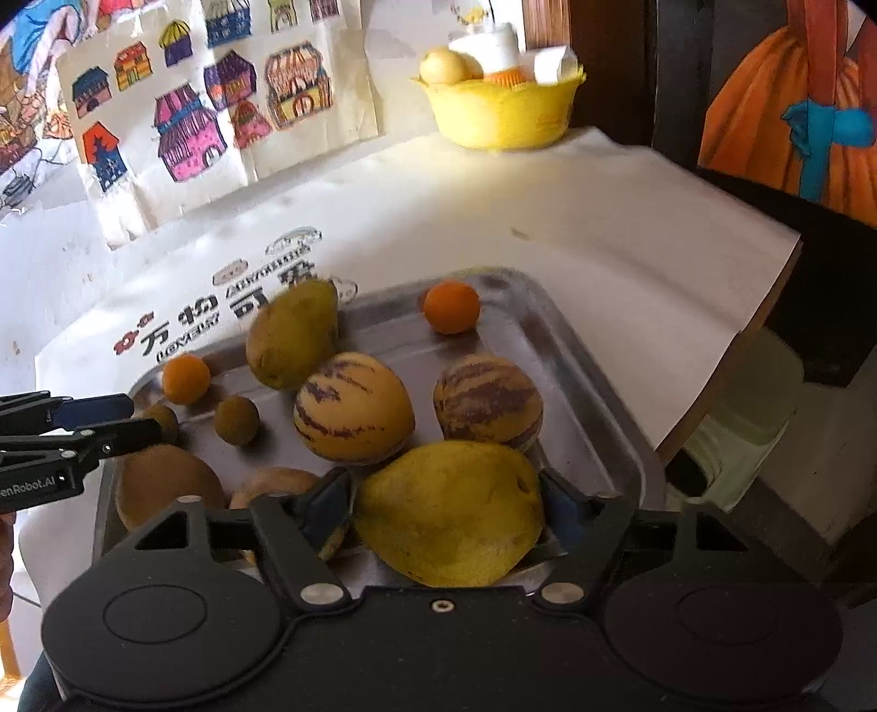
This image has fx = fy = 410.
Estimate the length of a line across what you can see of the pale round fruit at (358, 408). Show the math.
Physical size ≈ 5.1 cm
Opposite edges: (314, 453), (394, 373)
Size in the image = √((394 − 314)² + (453 − 373)²) = 113 px
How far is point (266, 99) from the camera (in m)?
0.362
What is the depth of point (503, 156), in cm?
43.1
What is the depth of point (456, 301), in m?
0.239
